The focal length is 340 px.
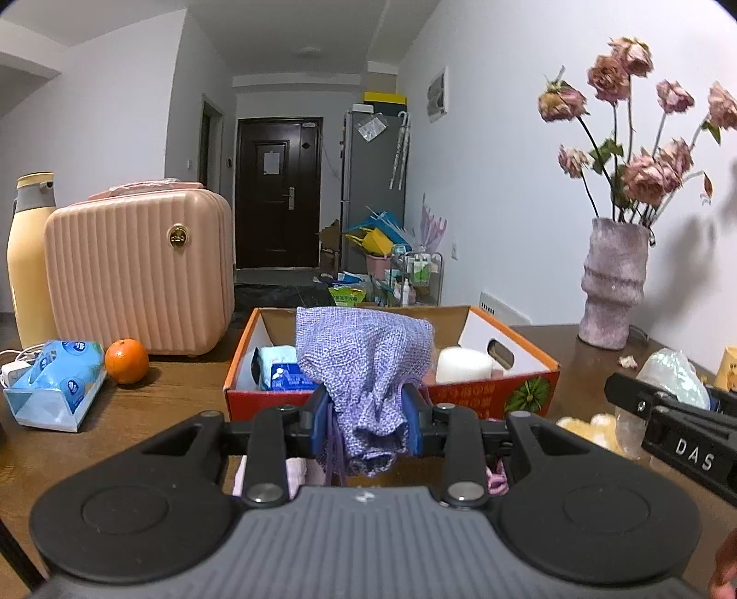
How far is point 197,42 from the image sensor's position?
7.100 ft

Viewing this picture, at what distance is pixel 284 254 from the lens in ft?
15.556

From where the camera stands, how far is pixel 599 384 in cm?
41.6

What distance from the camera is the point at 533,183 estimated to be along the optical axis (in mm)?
1121

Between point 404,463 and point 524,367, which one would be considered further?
point 524,367

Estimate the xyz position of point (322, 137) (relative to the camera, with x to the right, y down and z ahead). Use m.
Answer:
(-0.600, -2.325, 4.286)

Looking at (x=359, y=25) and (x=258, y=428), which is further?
(x=359, y=25)

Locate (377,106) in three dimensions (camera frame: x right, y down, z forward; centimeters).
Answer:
(9.9, -183.4, 276.7)

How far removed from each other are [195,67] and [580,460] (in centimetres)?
356.9

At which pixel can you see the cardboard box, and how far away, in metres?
[484,401], 0.307 metres

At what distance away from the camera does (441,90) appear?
6.180 ft

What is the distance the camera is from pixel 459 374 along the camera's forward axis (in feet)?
1.103

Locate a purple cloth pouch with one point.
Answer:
(363, 363)

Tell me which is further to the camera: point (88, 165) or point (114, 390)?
point (88, 165)

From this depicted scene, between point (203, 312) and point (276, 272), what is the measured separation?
170.77 inches

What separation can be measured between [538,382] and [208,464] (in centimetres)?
32.5

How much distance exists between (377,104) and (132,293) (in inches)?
119.53

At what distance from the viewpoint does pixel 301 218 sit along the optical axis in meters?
4.621

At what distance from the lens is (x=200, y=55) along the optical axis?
7.624ft
